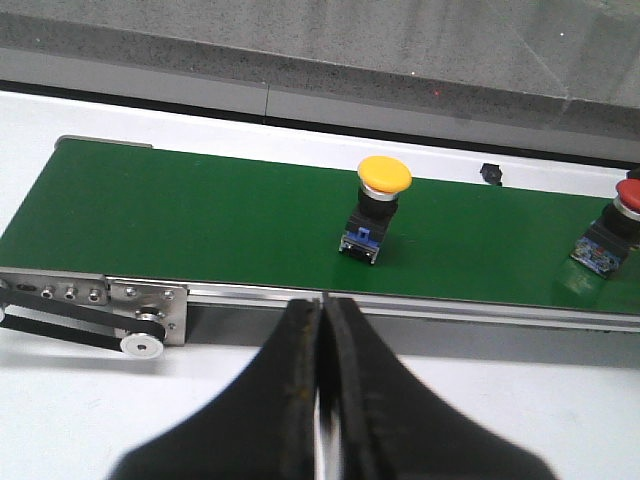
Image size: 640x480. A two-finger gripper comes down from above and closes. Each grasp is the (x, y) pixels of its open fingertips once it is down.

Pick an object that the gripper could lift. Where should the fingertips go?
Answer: [[336, 192], [414, 216]]

